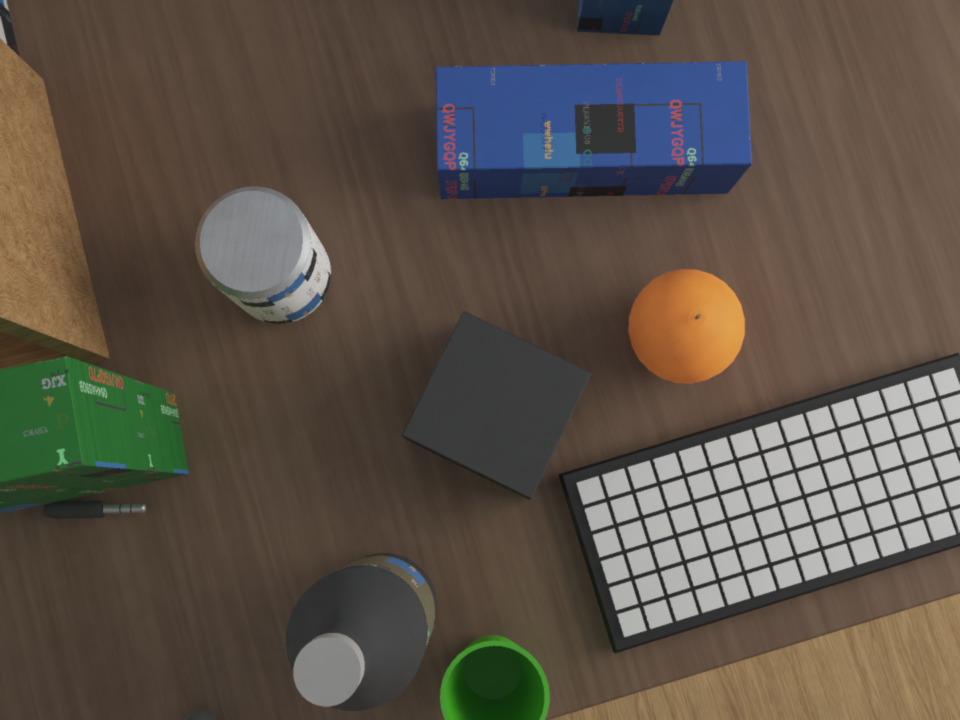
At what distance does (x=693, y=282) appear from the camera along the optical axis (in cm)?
76.0

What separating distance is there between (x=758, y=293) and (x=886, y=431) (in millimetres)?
133

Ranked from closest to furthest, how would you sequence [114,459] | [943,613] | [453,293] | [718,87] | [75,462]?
1. [75,462]
2. [114,459]
3. [718,87]
4. [453,293]
5. [943,613]

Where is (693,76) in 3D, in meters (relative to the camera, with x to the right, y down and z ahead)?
(0.146, -0.193, 0.768)

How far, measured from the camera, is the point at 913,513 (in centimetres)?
79.1

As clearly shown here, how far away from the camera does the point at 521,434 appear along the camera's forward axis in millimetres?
750

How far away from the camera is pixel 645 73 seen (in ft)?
2.52

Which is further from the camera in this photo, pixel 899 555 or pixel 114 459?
pixel 899 555

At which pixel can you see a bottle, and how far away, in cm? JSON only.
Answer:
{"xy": [361, 632], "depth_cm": 54.9}

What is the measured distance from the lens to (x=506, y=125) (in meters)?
0.76

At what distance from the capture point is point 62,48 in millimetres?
849

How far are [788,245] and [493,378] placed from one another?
0.25m

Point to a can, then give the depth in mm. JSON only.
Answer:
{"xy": [263, 254], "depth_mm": 718}

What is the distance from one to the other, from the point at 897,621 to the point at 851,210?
0.77 meters

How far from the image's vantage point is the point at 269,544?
2.638 ft

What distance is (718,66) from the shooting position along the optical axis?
76.9 centimetres

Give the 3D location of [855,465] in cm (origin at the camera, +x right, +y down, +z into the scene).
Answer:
(26.5, 7.4, 79.5)

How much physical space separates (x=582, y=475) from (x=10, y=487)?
1.228 feet

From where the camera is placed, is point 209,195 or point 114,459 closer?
point 114,459
